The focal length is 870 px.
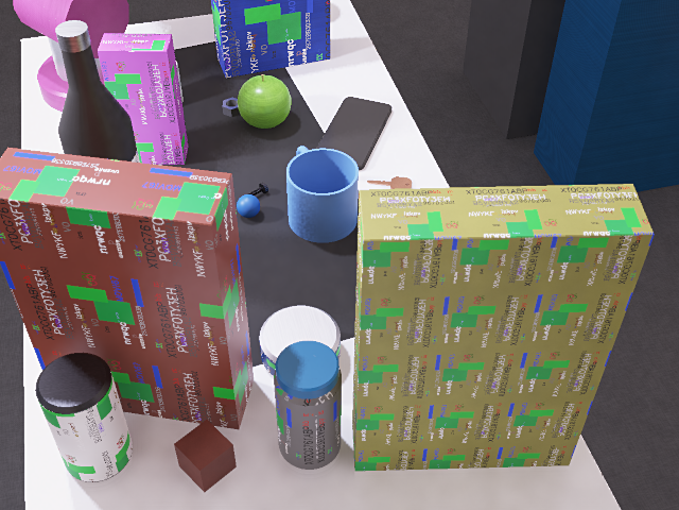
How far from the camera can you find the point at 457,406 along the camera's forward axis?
30.04 inches

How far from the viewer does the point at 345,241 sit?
1054mm

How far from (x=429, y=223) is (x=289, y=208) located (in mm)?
447

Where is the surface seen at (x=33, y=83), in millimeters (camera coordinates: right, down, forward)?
(-455, -255, 1285)

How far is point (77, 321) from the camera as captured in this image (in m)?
0.78

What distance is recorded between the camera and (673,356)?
2025mm

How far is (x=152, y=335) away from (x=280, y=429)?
5.82 inches

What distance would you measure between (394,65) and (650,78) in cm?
95.0

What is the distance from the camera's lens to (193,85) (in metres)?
1.28

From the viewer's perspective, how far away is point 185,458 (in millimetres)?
806

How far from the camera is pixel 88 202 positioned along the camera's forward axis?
2.239 feet

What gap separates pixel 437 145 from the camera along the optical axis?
2569mm

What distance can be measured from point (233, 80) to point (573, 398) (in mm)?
749

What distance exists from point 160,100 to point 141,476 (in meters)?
0.48

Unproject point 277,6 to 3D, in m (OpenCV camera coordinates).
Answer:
(-0.089, -0.354, 1.241)

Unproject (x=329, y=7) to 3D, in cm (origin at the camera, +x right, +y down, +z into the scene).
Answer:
(-1.5, -36.0, 127.0)

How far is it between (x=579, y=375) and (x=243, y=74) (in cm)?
75.9

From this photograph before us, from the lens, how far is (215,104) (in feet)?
4.10
